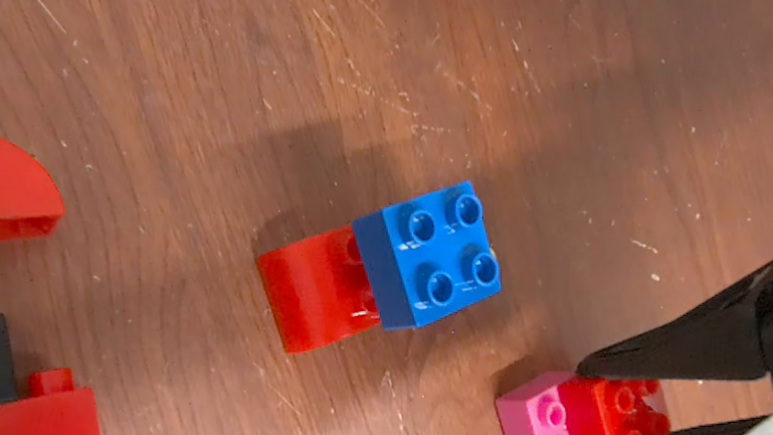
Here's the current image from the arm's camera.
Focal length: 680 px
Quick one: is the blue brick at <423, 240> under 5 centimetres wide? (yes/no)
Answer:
Yes.
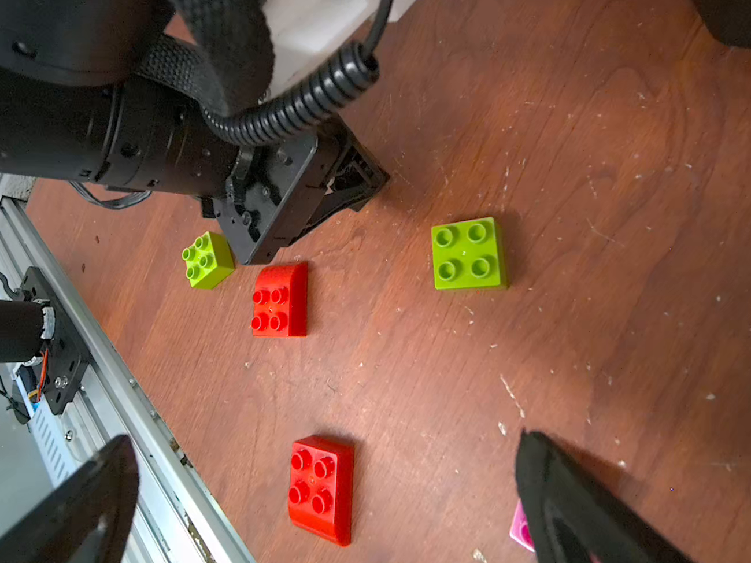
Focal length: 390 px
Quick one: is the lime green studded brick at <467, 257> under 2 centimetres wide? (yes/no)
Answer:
No.
